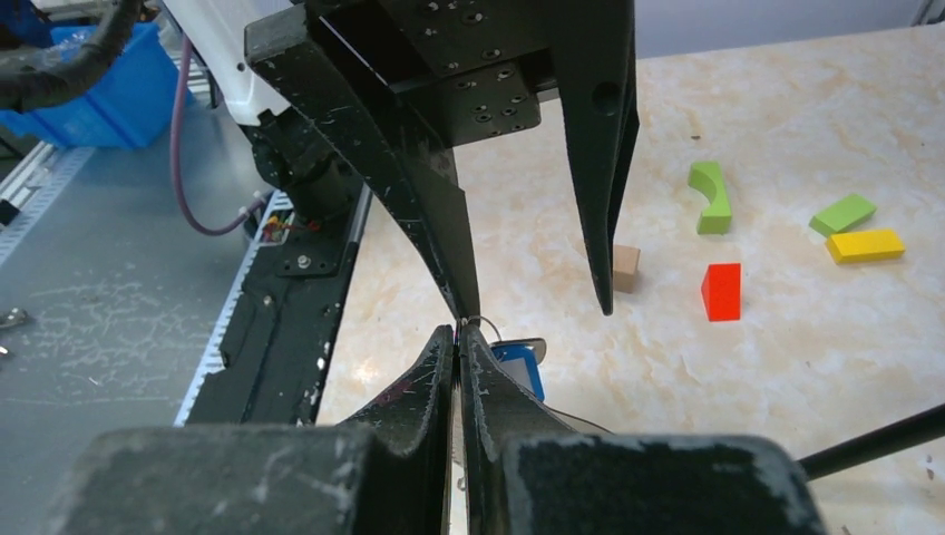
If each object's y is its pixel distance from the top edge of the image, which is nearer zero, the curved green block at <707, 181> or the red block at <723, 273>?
the curved green block
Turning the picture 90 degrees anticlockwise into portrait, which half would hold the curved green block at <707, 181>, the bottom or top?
top
